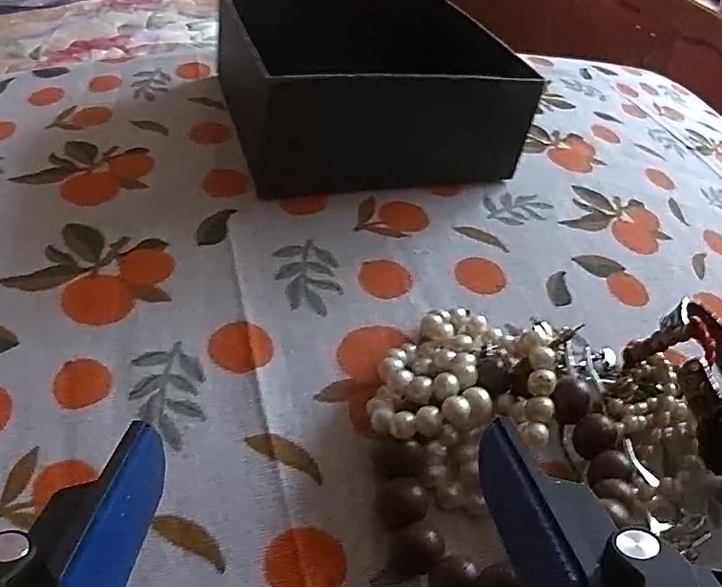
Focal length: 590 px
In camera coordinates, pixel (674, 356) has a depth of 21.3 centimeters.
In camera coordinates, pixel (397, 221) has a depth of 24.5 centimeters.
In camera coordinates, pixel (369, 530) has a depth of 15.0 centimeters.
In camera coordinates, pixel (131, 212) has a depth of 22.4 centimeters.
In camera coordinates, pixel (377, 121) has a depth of 22.8 centimeters.
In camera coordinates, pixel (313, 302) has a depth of 20.6 centimeters.
